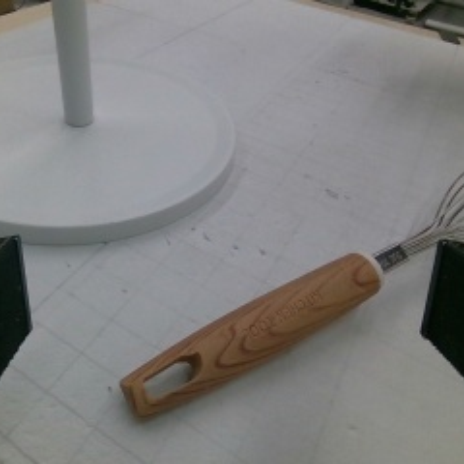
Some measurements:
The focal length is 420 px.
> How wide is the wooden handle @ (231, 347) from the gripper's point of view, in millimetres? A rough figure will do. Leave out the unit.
23
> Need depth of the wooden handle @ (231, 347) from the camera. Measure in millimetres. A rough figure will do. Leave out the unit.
162
